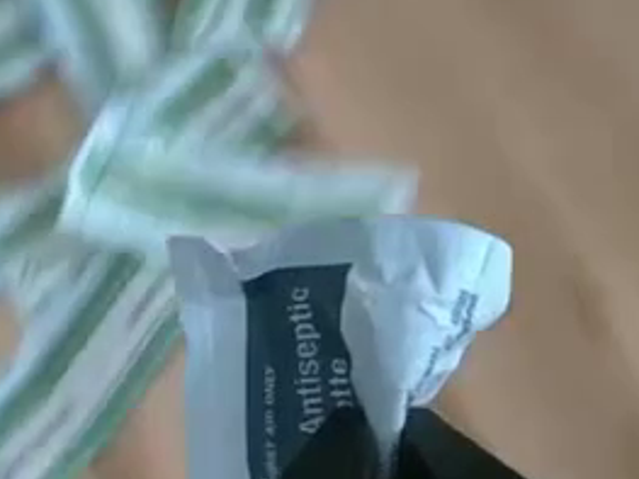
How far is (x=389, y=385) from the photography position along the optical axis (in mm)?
106

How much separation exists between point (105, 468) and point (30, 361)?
3.3cm

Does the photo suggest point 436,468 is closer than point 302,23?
Yes

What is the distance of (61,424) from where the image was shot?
7.39 inches

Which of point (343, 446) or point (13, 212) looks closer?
point (343, 446)

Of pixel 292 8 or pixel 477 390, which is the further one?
pixel 292 8

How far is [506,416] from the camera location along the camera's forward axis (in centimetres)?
18.4

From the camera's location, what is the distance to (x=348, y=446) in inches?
3.52

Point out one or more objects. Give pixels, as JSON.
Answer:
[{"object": "packet", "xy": [338, 353]}]

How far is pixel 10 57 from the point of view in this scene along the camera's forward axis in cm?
22.5

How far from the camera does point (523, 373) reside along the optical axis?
18.8 cm

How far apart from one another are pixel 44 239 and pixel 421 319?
128 millimetres

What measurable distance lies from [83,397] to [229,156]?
72mm

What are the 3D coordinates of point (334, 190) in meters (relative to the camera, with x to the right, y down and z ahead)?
(0.004, -0.012, 0.206)

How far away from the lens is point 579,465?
0.589 ft

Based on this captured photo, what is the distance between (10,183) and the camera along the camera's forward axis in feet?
0.698

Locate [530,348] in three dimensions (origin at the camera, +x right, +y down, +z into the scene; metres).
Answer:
(0.051, 0.027, 0.190)

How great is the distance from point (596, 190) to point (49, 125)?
14.7 centimetres
